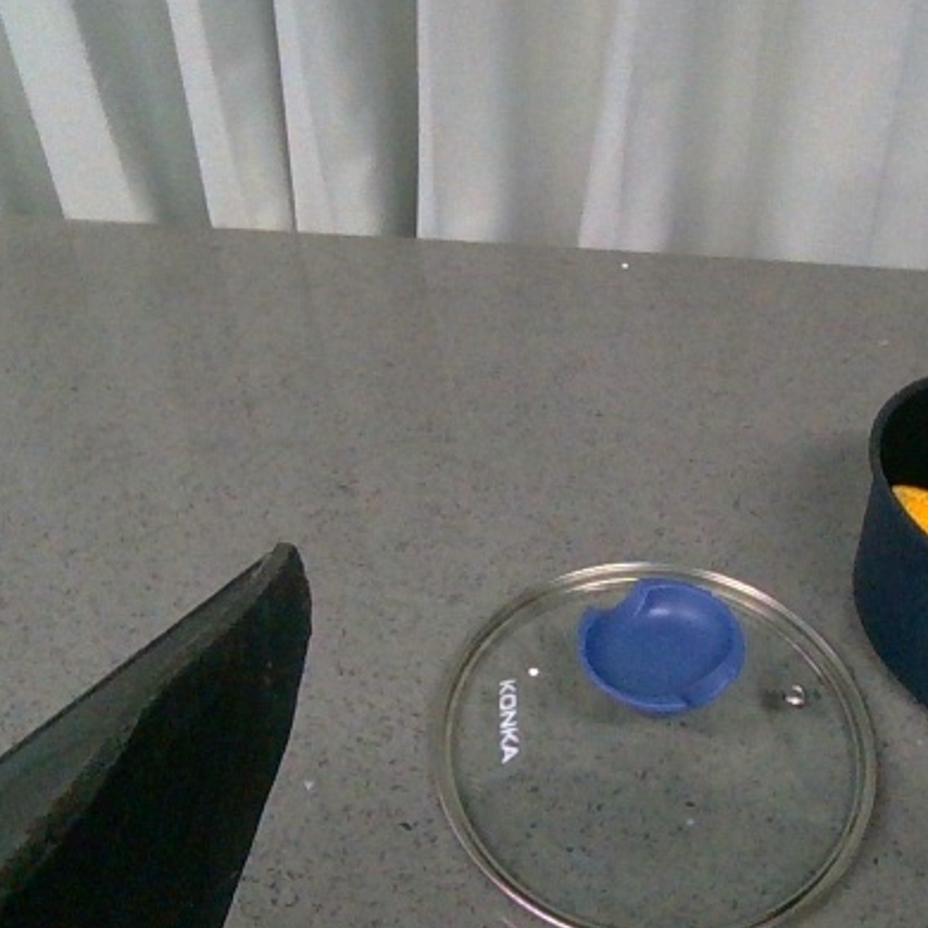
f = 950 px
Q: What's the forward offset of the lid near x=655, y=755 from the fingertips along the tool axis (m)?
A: 0.159 m
